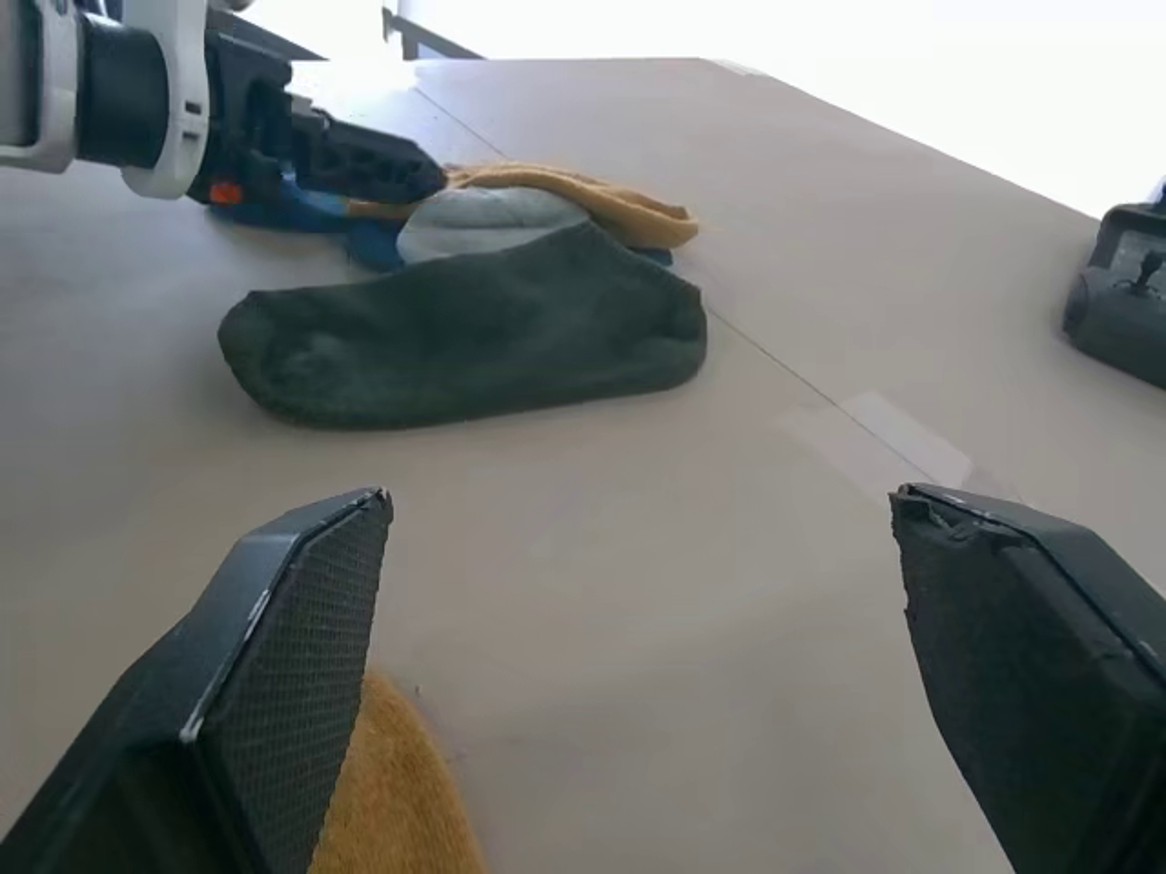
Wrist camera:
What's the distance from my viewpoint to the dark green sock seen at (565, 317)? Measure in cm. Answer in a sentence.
Measured from the camera, the dark green sock seen at (565, 317) is 27.5 cm away.
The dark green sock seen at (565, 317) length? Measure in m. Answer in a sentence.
At full length, the dark green sock seen at (565, 317) measures close to 0.182 m.
